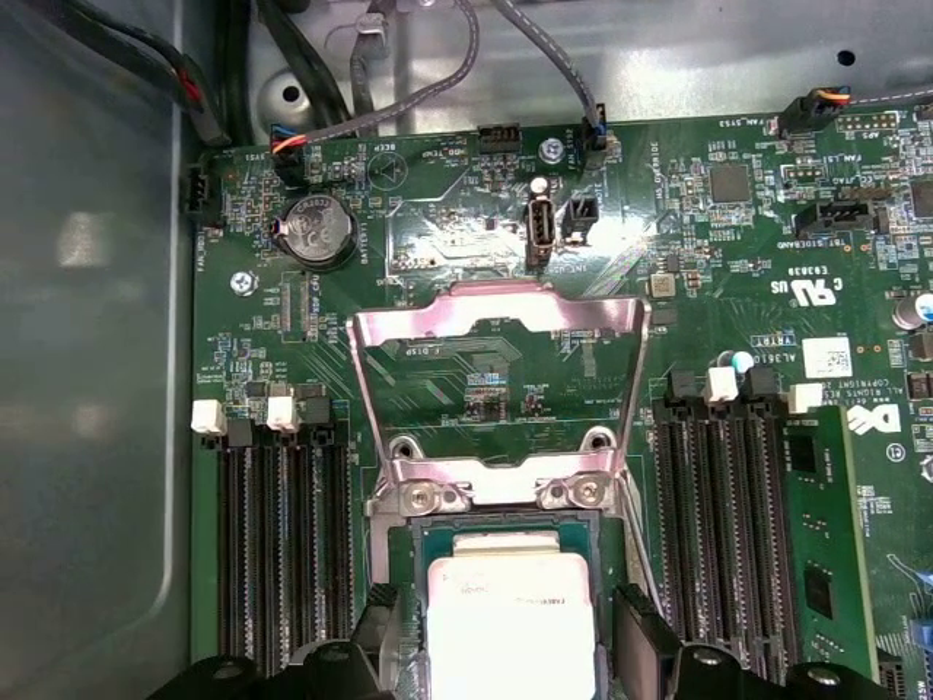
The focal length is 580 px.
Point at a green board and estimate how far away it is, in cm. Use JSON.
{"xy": [435, 207], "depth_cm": 17.4}
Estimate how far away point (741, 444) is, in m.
0.157
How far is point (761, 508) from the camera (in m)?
0.155
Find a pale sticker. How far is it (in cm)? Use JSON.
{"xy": [827, 356], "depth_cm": 16.4}
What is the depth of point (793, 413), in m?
0.150
